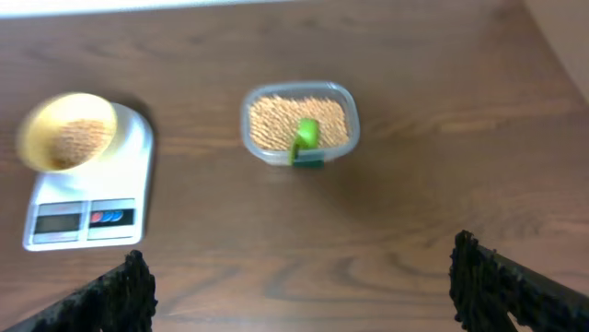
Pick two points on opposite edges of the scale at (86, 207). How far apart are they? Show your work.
Physical size ≈ 15.9 cm
Opposite edges: (40, 173), (147, 185)
Apparent size = √((147 − 40)² + (185 − 173)²) = 108 px
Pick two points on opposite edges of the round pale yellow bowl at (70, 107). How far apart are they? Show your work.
Physical size ≈ 11.0 cm
Opposite edges: (66, 94), (66, 172)
Apparent size = 172 − 94 = 78 px
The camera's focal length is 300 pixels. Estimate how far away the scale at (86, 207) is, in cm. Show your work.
Depth = focal length × physical size / apparent size = 300 × 15.9 / 108 = 44.2 cm
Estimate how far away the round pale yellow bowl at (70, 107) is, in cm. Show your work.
Depth = focal length × physical size / apparent size = 300 × 11.0 / 78 = 42.3 cm
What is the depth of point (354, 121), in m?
0.415
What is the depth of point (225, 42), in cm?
57.1
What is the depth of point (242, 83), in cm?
53.1
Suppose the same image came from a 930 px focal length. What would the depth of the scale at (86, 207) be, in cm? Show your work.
Depth = focal length × physical size / apparent size = 930 × 15.9 / 108 = 136.9 cm
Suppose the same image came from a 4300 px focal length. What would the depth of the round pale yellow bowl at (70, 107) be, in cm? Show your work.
Depth = focal length × physical size / apparent size = 4300 × 11.0 / 78 = 606.4 cm
